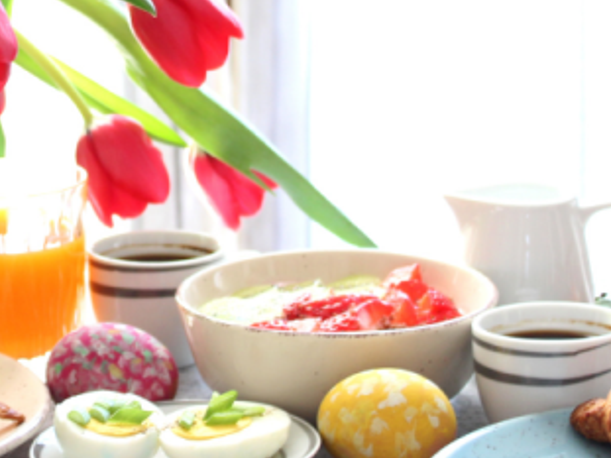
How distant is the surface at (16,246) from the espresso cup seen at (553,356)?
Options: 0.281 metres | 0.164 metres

0.281 metres

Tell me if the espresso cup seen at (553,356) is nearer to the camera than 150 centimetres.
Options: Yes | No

Yes

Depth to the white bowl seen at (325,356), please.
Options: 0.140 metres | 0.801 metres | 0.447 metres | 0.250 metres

0.801 metres

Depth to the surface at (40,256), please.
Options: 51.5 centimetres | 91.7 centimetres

91.7 centimetres

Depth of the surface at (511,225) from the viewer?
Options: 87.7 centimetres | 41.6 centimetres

87.7 centimetres

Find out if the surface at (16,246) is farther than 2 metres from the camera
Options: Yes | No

No

